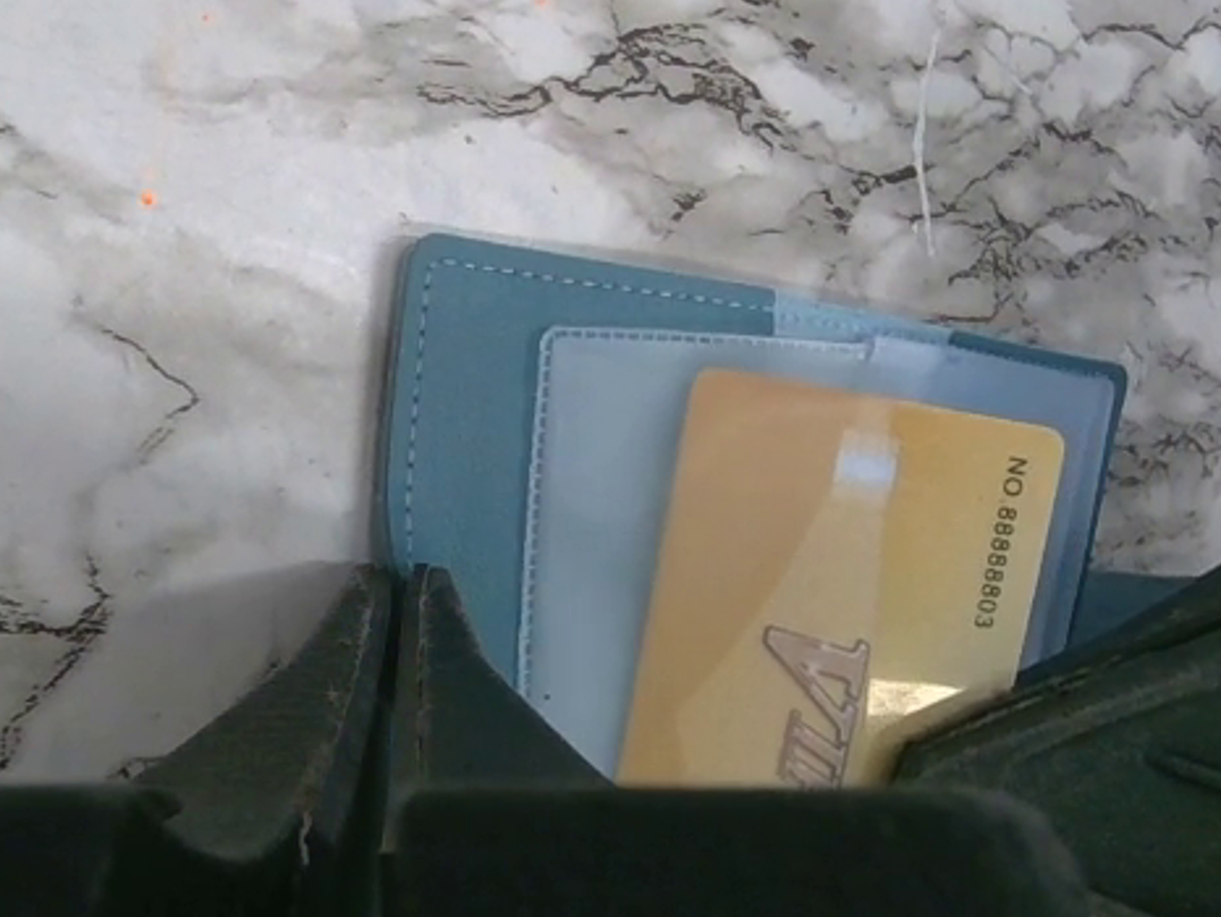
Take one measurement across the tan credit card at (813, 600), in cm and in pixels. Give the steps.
True size ≈ 5.3 cm
Opposite edges: (655, 571), (1021, 639)
Size in pixels = √((1021 − 655)² + (639 − 571)²) = 372 px
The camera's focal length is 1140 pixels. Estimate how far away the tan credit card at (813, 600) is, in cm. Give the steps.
Depth = focal length × true size / size in pixels = 1140 × 5.3 / 372 = 16.2 cm
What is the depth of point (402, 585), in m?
0.140
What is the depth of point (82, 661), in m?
0.135
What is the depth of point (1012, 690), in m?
0.163
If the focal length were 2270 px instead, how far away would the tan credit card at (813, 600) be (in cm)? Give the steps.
Depth = focal length × true size / size in pixels = 2270 × 5.3 / 372 = 32.3 cm
